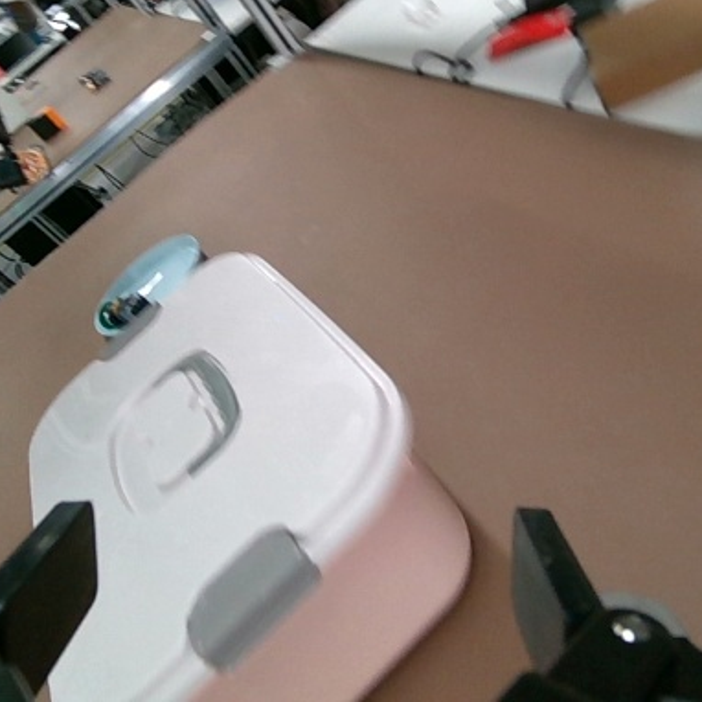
sideways alignment to the box located at 282,550 (inches):
0.9 to the left
the box located at 282,550 depth value (inches):
13.1
